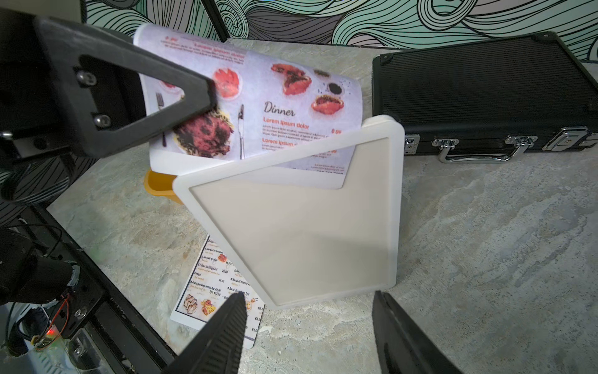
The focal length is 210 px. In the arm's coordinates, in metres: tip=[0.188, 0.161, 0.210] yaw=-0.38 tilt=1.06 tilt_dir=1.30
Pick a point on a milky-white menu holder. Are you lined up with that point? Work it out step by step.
Milky-white menu holder: pixel (310, 243)
Going straight down, the gripper lands at: (334, 325)
Gap right in the picture ≈ -0.011 m
Gap up in the picture ≈ 0.057 m
Picture right, in the arm's axes = (cos(yaw), sin(yaw)) = (cos(-0.38), sin(-0.38)) = (0.929, -0.371)
Picture up, in the arm's axes = (-sin(yaw), cos(yaw)) = (0.371, 0.929)
Move = gap right · picture right + gap up · picture up = -0.011 · (0.929, -0.371) + 0.057 · (0.371, 0.929) = (0.011, 0.057) m
Target = tip + move = (0.188, 0.161) + (0.011, 0.057) = (0.199, 0.218) m
Length of the move = √(0.011² + 0.057²) = 0.058 m
Lined up (within 0.02 m)? 0.058 ≥ 0.02, so no
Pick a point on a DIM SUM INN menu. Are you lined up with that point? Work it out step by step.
DIM SUM INN menu: pixel (285, 104)
Going straight down, the gripper lands at: (334, 325)
Gap right in the picture ≈ -0.008 m
Gap up in the picture ≈ 0.101 m
Picture right, in the arm's axes = (cos(yaw), sin(yaw)) = (cos(-0.38), sin(-0.38)) = (0.929, -0.371)
Picture up, in the arm's axes = (-sin(yaw), cos(yaw)) = (0.371, 0.929)
Move = gap right · picture right + gap up · picture up = -0.008 · (0.929, -0.371) + 0.101 · (0.371, 0.929) = (0.030, 0.097) m
Target = tip + move = (0.188, 0.161) + (0.030, 0.097) = (0.218, 0.258) m
Length of the move = √(0.030² + 0.097²) = 0.102 m
Lined up (within 0.02 m)? 0.102 ≥ 0.02, so no
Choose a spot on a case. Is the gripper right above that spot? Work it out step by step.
Case: pixel (491, 100)
Going straight down, the gripper lands at: (334, 325)
Gap right in the picture ≈ 0.257 m
Gap up in the picture ≈ 0.266 m
Picture right, in the arm's axes = (cos(yaw), sin(yaw)) = (cos(-0.38), sin(-0.38)) = (0.929, -0.371)
Picture up, in the arm's axes = (-sin(yaw), cos(yaw)) = (0.371, 0.929)
Move = gap right · picture right + gap up · picture up = 0.257 · (0.929, -0.371) + 0.266 · (0.371, 0.929) = (0.337, 0.152) m
Target = tip + move = (0.188, 0.161) + (0.337, 0.152) = (0.525, 0.313) m
Length of the move = √(0.337² + 0.152²) = 0.370 m
Lined up (within 0.02 m)? 0.370 ≥ 0.02, so no
